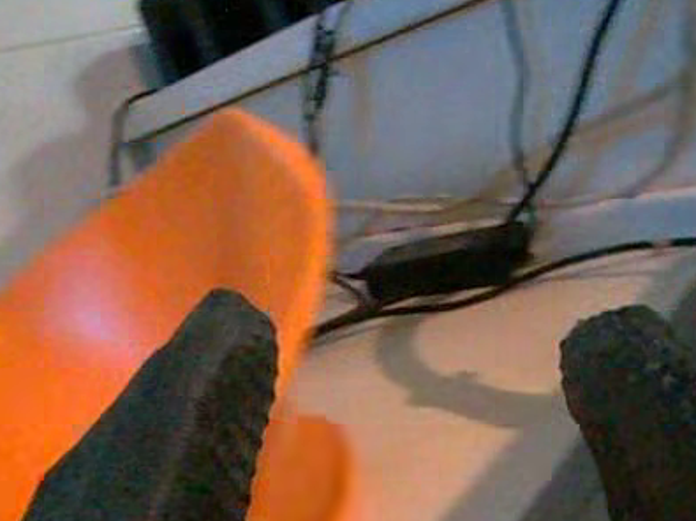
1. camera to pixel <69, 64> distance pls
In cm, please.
Approximately 81.7 cm.
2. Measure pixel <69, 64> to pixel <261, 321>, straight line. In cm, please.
I'd say 81.5 cm.
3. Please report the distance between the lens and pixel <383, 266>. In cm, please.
56.9 cm from the camera.
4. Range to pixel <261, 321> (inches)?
I'd say 3.8 in.
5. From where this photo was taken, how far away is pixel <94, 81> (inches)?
That's 32.8 in.
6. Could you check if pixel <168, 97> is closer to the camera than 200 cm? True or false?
True.
